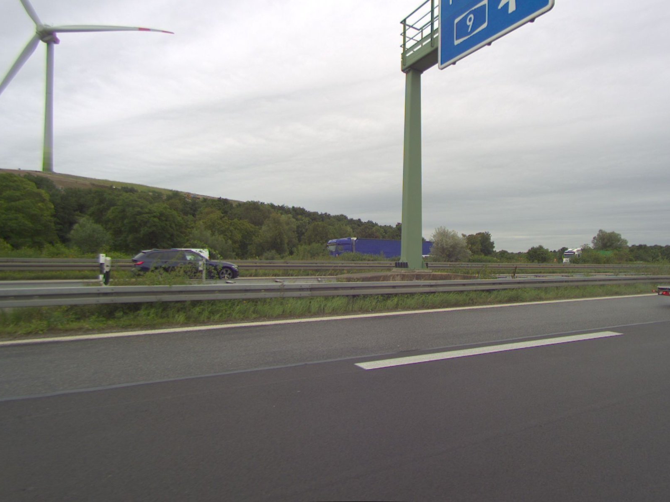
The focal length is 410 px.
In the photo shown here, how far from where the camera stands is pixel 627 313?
387 inches

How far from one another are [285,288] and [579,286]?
11.9m

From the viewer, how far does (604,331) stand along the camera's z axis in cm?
753

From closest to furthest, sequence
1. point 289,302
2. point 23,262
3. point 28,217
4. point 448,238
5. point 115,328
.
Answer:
point 115,328 → point 289,302 → point 23,262 → point 448,238 → point 28,217

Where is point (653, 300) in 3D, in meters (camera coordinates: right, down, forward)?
(9.93, 1.48, 12.24)

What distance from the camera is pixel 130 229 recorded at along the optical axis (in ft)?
202

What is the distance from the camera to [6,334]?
6.85 metres

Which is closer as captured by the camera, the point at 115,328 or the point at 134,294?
the point at 115,328

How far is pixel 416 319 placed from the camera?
8.60 meters

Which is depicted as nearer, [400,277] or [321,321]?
[321,321]

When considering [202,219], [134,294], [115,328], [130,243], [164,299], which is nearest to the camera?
[115,328]

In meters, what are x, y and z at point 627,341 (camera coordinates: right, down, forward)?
(4.97, 1.49, 6.69)

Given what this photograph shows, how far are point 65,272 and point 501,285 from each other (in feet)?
54.0

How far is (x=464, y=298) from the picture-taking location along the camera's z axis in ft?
39.6

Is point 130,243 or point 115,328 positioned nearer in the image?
point 115,328

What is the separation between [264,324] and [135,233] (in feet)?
188

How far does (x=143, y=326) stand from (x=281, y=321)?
2450mm

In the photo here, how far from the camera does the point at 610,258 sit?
52957 millimetres

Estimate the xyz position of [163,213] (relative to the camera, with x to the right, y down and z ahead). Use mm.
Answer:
(-25551, -5305, 63503)

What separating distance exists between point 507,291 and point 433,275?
9.21ft

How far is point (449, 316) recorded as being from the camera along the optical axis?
9.03 meters

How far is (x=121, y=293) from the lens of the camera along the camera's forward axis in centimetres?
803

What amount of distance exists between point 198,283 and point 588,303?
35.8 feet
